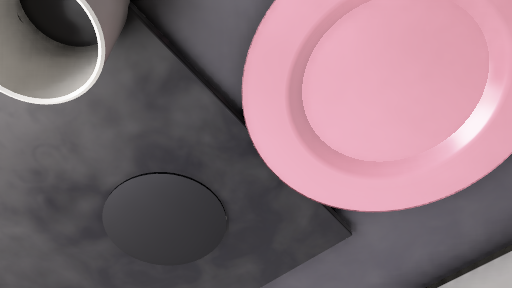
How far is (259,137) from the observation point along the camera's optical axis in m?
0.417

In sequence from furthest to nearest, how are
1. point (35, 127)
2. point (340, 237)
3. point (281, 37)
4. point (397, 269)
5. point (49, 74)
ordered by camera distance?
point (397, 269), point (340, 237), point (35, 127), point (281, 37), point (49, 74)

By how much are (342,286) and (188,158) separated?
0.828ft

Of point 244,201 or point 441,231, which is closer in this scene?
point 244,201

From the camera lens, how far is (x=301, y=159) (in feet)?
1.423

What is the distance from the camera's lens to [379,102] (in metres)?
0.416

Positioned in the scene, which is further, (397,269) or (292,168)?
(397,269)

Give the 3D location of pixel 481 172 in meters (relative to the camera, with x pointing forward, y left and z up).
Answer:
(0.447, -0.210, -0.027)

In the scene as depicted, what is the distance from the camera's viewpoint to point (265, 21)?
0.360 metres

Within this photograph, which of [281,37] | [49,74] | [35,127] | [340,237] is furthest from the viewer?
[340,237]

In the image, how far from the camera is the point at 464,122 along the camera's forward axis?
1.410ft

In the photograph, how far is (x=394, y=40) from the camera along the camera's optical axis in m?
0.385

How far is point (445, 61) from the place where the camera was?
397mm

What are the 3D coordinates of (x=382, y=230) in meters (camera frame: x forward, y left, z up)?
(0.507, -0.134, -0.091)

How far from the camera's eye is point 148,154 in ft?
1.405

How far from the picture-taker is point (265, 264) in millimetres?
511

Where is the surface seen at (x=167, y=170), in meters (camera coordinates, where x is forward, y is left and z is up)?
(0.439, 0.081, -0.024)

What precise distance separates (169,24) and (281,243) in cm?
24.8

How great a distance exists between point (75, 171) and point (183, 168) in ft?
0.321

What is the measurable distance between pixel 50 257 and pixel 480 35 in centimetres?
45.5

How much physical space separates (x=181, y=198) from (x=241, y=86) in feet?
0.404

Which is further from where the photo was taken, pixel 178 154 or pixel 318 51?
pixel 178 154

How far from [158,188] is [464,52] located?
290 mm
